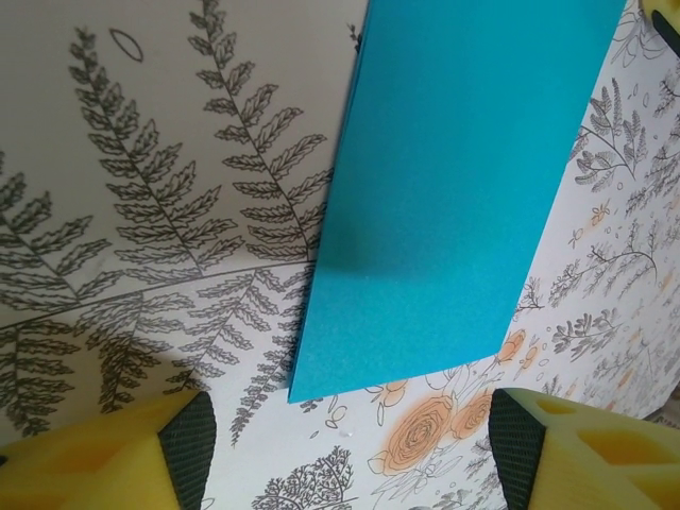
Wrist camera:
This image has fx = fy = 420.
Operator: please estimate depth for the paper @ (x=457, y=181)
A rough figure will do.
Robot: about 12 centimeters
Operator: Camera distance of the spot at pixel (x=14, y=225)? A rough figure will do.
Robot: about 6 centimeters
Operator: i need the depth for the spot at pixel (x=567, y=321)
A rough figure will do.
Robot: about 22 centimeters
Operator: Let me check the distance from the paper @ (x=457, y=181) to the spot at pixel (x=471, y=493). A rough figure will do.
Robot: about 21 centimeters
